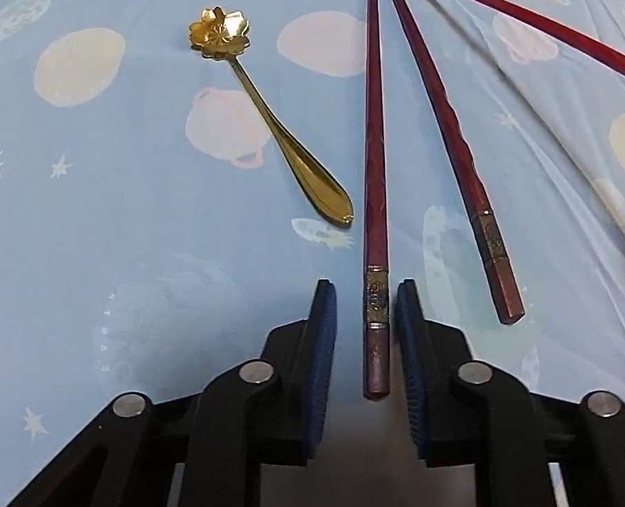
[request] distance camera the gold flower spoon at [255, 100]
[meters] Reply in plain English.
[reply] The gold flower spoon at [255, 100] sits 0.159 m from the camera.
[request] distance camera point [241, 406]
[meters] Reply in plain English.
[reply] Point [241, 406] sits 0.075 m from the camera.
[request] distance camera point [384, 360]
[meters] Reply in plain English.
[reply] Point [384, 360] sits 0.121 m from the camera.
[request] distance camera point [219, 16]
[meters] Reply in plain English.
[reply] Point [219, 16] sits 0.162 m from the camera.
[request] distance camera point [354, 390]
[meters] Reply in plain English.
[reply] Point [354, 390] sits 0.120 m from the camera.
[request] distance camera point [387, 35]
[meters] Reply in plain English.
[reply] Point [387, 35] sits 0.179 m from the camera.
